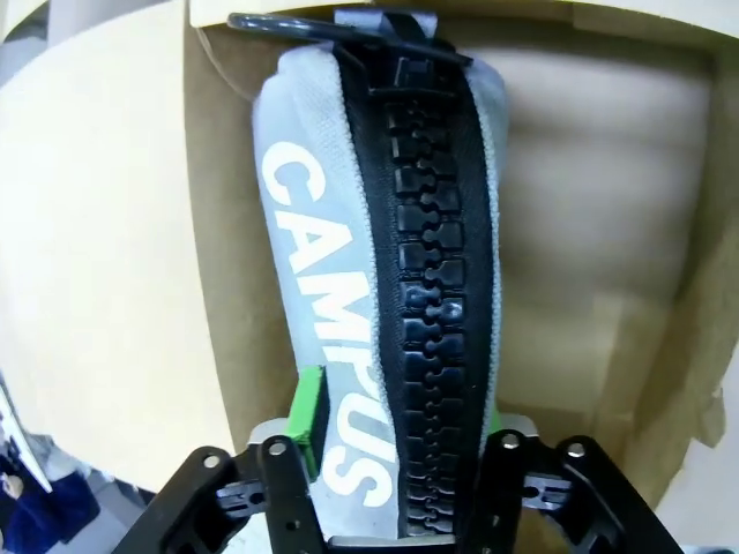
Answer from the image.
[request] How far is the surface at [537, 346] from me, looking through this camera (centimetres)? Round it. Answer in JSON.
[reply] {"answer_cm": 19}
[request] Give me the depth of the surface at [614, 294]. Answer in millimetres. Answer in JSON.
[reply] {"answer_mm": 169}
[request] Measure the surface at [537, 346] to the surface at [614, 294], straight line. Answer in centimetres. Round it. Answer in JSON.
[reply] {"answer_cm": 5}
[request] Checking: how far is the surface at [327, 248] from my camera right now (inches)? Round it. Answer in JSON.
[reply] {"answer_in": 5}
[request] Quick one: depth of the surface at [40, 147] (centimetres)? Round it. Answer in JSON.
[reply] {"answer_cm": 15}
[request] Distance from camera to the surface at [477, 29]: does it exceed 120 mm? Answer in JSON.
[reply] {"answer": true}
